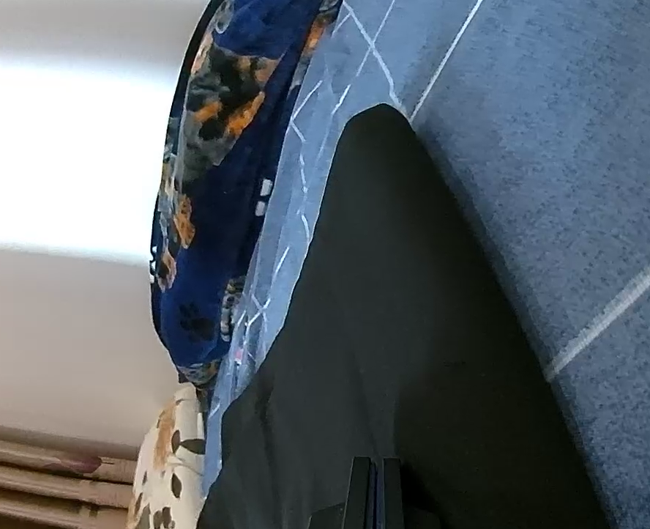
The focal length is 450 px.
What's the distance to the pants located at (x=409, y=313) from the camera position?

11.4 cm

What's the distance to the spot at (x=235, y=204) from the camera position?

52.9 cm

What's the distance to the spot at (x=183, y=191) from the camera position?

55.4 cm

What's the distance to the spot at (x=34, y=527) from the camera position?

93.3 cm

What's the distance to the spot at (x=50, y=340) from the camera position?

92.4 cm

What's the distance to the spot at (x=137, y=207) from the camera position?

75.1 cm

